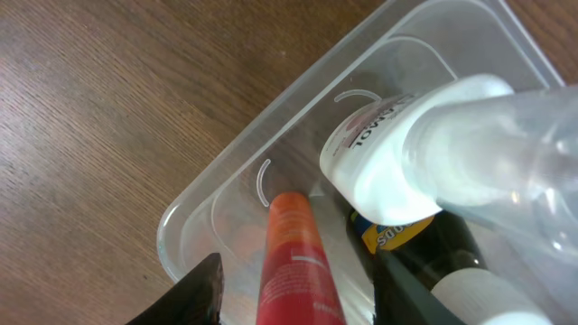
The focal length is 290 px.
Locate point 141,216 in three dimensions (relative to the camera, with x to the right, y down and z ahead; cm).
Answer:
(-9.7, 3.7, 19.5)

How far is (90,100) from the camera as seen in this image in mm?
182

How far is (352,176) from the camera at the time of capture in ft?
0.318

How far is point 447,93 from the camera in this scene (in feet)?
0.288

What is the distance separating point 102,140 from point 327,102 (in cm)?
14.6

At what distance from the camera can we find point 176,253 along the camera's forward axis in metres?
0.094

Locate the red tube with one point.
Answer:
(293, 244)

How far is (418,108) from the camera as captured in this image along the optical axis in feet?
0.293

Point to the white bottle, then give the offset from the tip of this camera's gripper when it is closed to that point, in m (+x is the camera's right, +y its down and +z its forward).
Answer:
[396, 154], offset (0.034, -0.037, -0.005)

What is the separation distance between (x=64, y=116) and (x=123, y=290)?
12.3cm

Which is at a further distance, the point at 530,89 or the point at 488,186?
the point at 530,89

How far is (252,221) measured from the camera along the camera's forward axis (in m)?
0.198

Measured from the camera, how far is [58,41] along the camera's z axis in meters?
0.176

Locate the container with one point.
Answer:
(176,236)

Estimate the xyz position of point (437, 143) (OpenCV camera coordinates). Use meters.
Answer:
(0.039, -0.005, 0.076)

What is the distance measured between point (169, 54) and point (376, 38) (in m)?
0.139

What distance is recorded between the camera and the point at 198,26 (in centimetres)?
17.7

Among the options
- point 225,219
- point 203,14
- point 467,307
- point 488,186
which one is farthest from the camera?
point 225,219

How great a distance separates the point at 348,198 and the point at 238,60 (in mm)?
120

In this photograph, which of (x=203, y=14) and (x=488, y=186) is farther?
(x=203, y=14)
